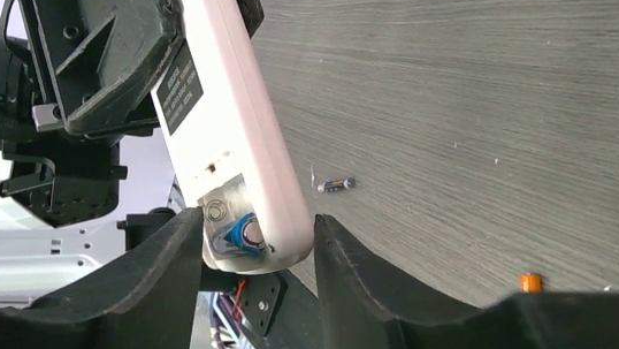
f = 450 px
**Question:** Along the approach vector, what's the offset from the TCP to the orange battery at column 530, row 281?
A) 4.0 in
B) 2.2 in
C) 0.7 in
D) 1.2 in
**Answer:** D

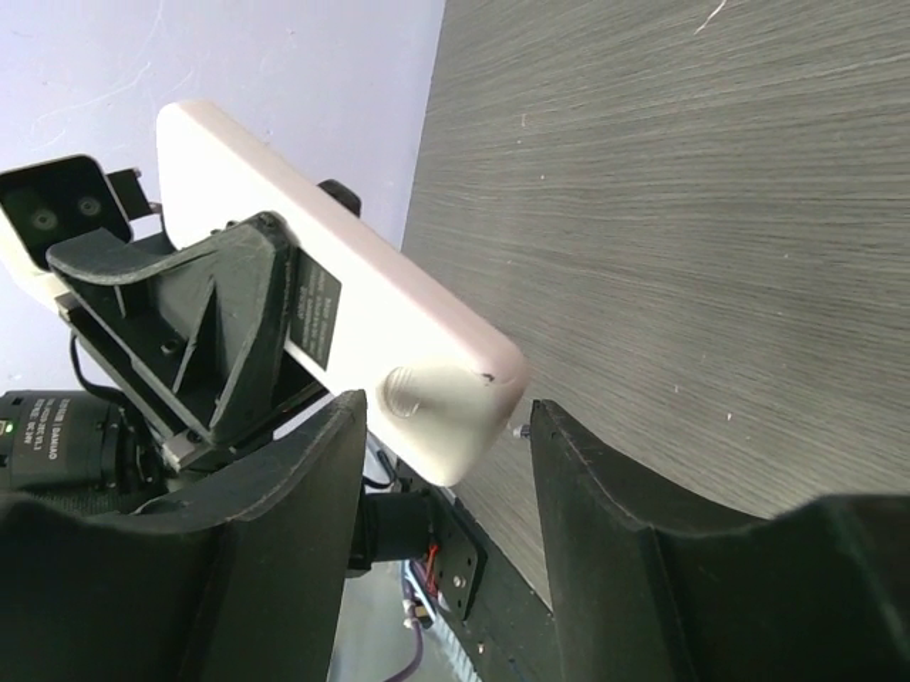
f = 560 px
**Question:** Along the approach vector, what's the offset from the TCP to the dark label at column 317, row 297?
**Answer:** 0.9 in

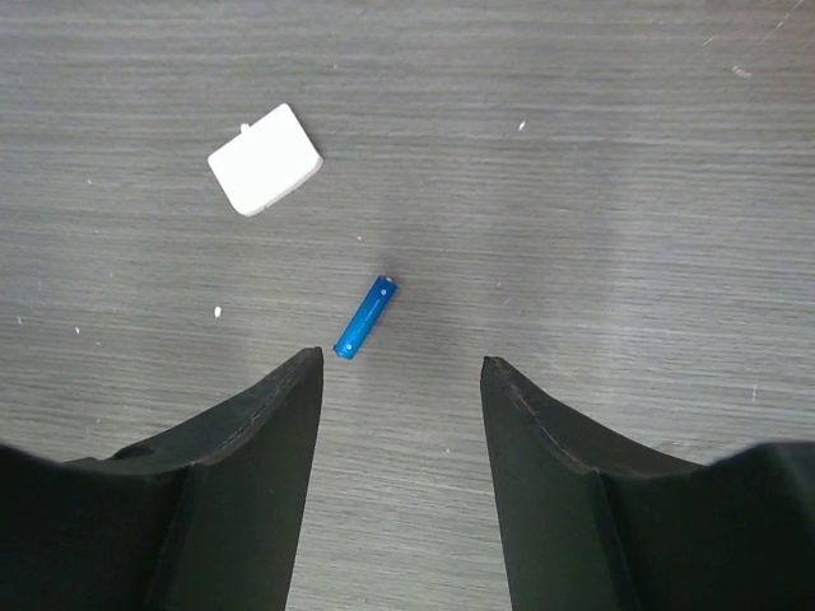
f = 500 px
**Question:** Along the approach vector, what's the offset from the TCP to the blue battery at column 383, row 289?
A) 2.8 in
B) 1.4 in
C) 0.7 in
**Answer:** A

